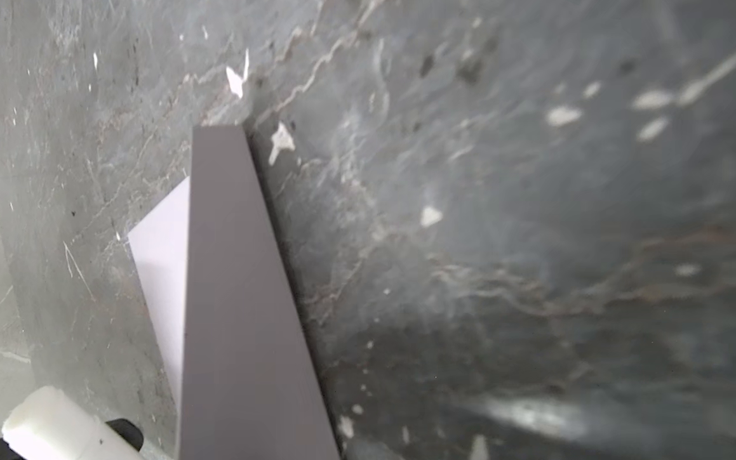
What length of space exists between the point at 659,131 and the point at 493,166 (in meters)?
0.022

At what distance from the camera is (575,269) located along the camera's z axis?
73 mm

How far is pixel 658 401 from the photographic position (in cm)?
6.9

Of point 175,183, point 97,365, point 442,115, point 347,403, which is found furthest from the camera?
point 97,365

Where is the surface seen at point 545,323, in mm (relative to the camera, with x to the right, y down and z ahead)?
(29, 15, 77)

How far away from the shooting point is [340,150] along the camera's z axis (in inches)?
3.89

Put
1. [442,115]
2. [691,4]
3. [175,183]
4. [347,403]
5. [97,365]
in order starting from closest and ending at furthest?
[691,4], [442,115], [347,403], [175,183], [97,365]

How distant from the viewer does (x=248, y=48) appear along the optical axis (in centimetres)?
11.3

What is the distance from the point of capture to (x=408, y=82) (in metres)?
0.086

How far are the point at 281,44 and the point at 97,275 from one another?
203 millimetres

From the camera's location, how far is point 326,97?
9.9 cm

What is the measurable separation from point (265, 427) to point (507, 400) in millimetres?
52

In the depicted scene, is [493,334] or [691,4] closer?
[691,4]

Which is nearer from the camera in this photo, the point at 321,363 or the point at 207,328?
the point at 207,328

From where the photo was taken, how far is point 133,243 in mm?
185

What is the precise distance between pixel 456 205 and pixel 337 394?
5.8cm

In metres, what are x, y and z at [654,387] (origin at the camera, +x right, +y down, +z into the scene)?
(0.040, 0.022, 0.069)

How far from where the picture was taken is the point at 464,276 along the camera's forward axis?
0.085m

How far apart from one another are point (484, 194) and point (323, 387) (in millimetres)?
66

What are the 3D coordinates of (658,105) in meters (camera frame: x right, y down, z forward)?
(0.036, -0.015, 0.064)

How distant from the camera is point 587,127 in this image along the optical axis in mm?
69

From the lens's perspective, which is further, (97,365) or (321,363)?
(97,365)
